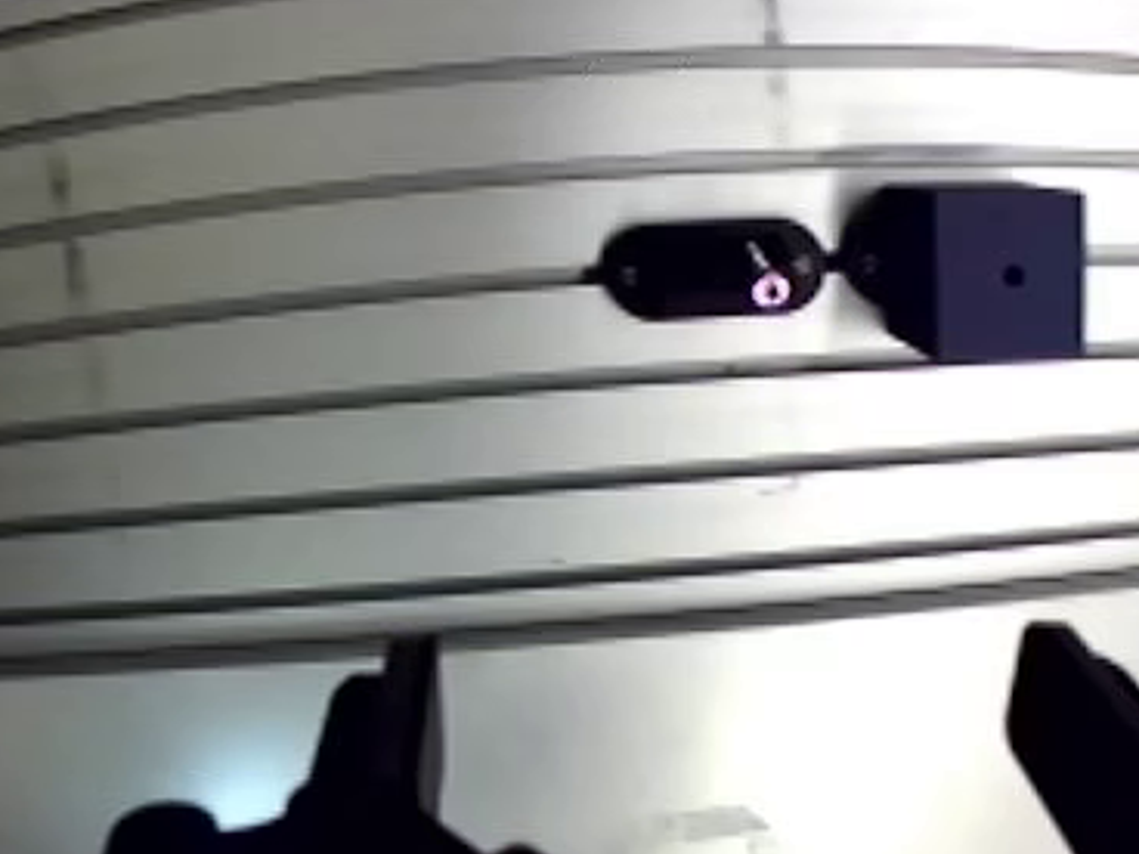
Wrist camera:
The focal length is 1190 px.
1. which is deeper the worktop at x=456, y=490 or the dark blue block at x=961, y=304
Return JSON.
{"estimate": "worktop"}
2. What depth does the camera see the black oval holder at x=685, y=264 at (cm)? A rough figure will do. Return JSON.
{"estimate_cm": 53}
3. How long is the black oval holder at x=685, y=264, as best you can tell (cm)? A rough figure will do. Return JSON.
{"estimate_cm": 12}
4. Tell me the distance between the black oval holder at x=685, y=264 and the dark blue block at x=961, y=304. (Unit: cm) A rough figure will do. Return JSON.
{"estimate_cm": 13}
